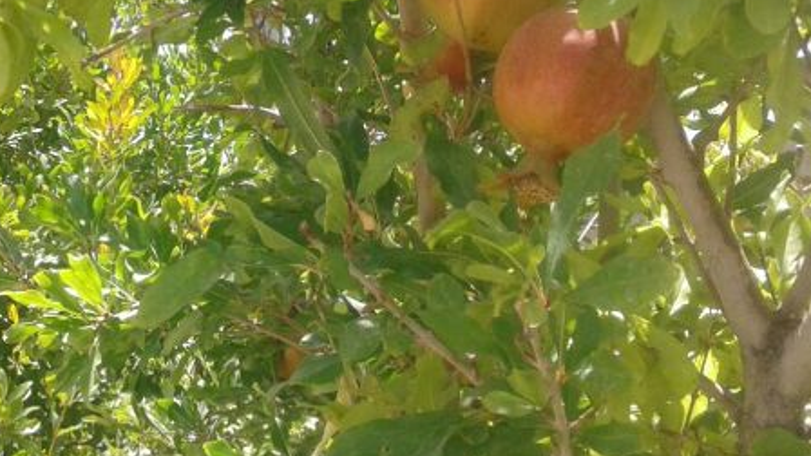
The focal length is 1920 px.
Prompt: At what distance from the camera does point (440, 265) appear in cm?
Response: 101.9

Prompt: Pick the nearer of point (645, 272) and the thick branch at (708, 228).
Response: point (645, 272)

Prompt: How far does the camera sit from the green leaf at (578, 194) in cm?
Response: 91.0

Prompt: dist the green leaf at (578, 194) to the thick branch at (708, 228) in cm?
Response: 16.1

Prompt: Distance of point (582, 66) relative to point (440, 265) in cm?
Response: 12.7

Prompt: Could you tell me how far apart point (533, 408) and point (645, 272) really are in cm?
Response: 9.2

